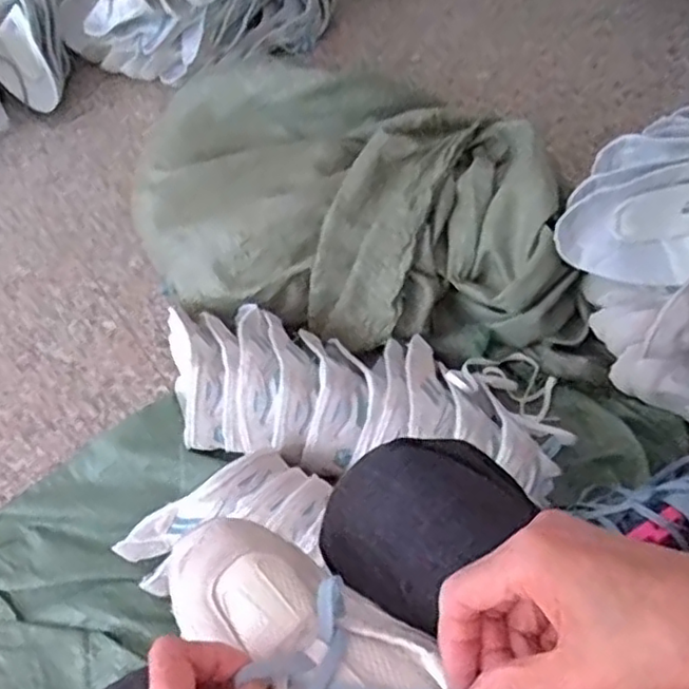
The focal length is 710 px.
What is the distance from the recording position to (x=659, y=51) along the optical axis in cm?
142.8

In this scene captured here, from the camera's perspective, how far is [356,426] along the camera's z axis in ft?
2.688

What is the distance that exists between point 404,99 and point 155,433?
637 mm

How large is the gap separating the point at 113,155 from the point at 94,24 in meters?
0.261

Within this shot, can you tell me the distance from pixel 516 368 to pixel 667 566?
68.6cm

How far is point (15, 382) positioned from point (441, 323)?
625 millimetres

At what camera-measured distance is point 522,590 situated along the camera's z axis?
0.297 metres

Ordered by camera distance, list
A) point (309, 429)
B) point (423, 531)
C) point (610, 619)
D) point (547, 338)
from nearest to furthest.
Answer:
point (610, 619) → point (423, 531) → point (309, 429) → point (547, 338)

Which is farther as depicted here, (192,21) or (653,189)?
(192,21)

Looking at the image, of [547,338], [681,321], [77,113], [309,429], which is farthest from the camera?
[77,113]

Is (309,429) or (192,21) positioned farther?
(192,21)

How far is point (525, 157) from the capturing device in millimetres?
927

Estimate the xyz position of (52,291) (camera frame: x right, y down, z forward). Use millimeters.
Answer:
(-466, -84, 1116)

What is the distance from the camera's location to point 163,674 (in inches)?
12.41

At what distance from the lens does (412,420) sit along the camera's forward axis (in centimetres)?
79.1

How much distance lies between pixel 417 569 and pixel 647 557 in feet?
0.446

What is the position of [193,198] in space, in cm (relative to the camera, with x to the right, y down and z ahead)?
(-20.6, -19.8, 96.3)

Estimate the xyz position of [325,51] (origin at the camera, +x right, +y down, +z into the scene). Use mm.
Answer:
(-39, -591, 1440)

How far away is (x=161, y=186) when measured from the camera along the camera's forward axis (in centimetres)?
97.2

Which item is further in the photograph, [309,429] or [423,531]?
[309,429]

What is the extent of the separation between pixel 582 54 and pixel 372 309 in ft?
2.661

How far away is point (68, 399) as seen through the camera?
1002 mm

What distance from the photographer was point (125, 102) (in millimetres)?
1356
